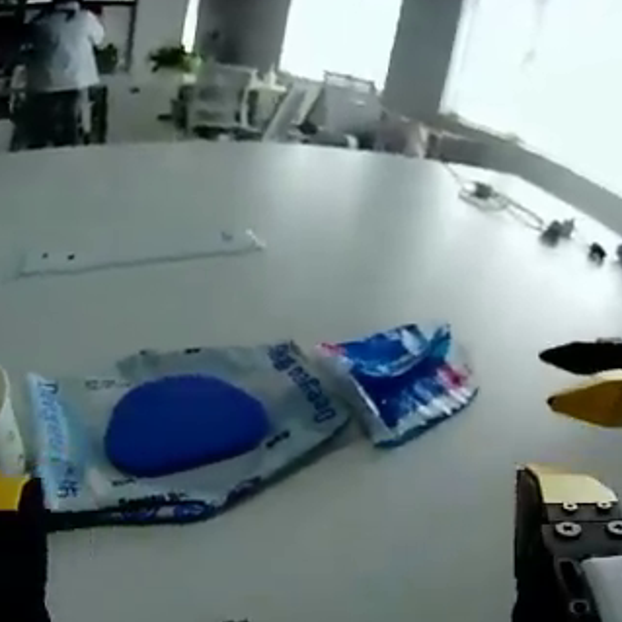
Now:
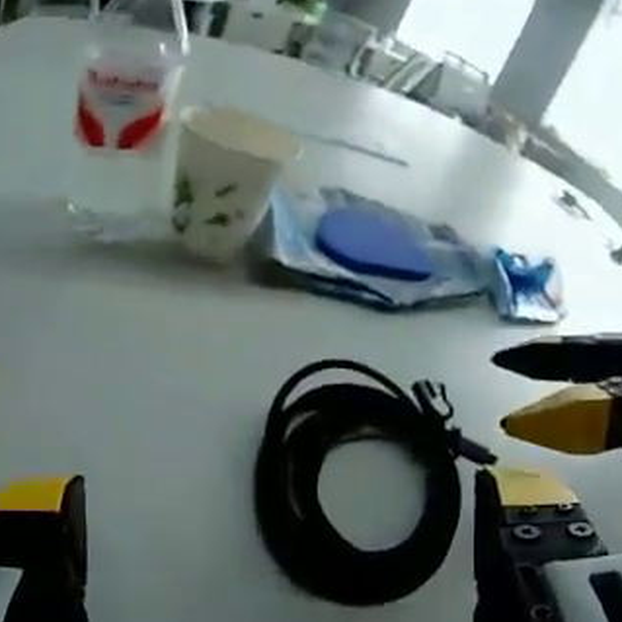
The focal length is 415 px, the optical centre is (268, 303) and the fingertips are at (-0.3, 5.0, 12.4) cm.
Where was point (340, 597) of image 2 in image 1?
out of view
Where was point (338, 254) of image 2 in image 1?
[128, 463]
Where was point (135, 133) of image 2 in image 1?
out of view
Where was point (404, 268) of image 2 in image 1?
[223, 442]
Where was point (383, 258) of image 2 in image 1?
[191, 442]
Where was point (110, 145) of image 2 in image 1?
out of view
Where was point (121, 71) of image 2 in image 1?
out of view
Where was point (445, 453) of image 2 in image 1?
out of view
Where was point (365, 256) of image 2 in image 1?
[165, 450]
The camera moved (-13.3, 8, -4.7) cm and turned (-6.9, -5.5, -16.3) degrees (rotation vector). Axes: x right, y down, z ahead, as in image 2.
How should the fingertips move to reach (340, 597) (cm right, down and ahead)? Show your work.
Same point in image 1: out of view, so can't triangulate
Depth ≈ 13.2 cm
Right of the camera ≈ 2.8 cm
Down from the camera ≈ 11.6 cm
Offset = (right, down, depth) − fingertips = (2.8, 11.6, 13.2) − (-0.3, 5.0, 12.4) = (3.1, 6.6, 0.8) cm
If I closed now, would that point be between the fingertips? no
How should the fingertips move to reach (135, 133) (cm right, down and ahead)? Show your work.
Same point in image 1: out of view, so can't triangulate
Depth ≈ 19.3 cm
Right of the camera ≈ -6.9 cm
Down from the camera ≈ -8.8 cm
Offset = (right, down, depth) − fingertips = (-6.9, -8.8, 19.3) − (-0.3, 5.0, 12.4) = (-6.6, -13.8, 6.9) cm
If I closed now, would that point be between the fingertips? no
